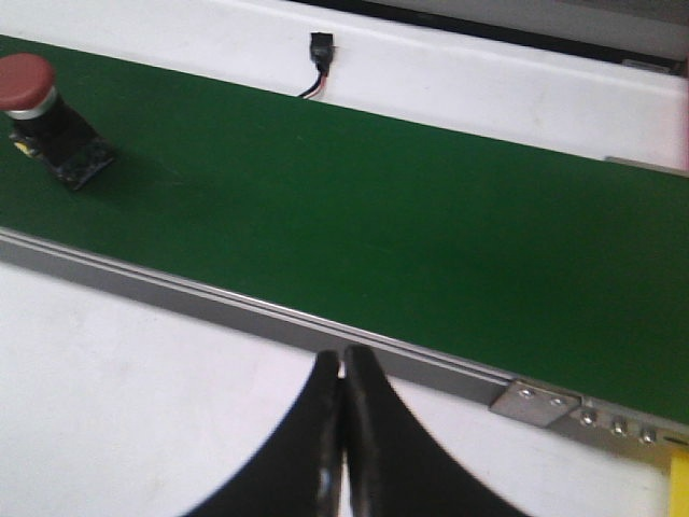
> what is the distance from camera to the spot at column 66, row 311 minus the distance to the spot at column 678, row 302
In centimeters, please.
The distance from the camera to the spot at column 66, row 311 exceeds that to the spot at column 678, row 302 by 8.6 cm.
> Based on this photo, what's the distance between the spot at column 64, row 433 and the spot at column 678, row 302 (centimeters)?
A string stretched from the spot at column 64, row 433 to the spot at column 678, row 302 would measure 36.5 cm.
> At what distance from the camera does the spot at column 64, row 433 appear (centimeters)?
The estimated depth of the spot at column 64, row 433 from the camera is 33.1 cm.
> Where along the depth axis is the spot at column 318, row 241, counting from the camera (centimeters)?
In camera coordinates, the spot at column 318, row 241 has a depth of 31.0 cm.
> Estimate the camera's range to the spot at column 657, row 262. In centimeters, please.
The distance between the lens and the spot at column 657, row 262 is 29.6 cm.
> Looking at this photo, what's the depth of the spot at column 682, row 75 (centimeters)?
The z-distance from the camera to the spot at column 682, row 75 is 45.6 cm.
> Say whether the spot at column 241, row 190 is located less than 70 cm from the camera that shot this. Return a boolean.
true
